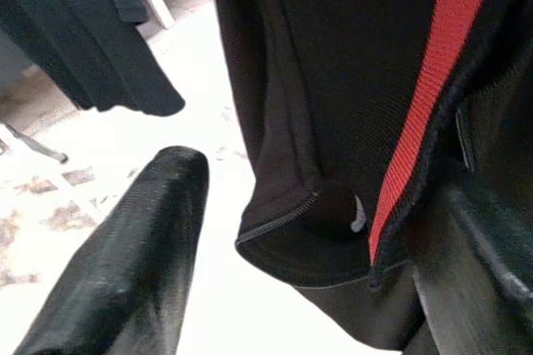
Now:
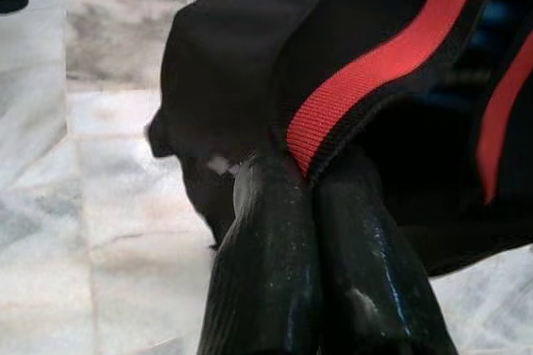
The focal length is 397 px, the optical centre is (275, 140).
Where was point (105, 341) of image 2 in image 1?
out of view
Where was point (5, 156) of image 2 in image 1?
hidden
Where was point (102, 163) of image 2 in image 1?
hidden
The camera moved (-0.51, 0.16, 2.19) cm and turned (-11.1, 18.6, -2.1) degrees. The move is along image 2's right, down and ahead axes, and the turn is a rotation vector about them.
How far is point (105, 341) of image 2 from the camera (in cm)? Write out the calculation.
Match in image 1: out of view, so can't triangulate
Estimated depth ≈ 67.7 cm
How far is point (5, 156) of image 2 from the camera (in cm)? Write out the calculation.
Match in image 1: hidden, so can't triangulate
Estimated depth ≈ 80.6 cm
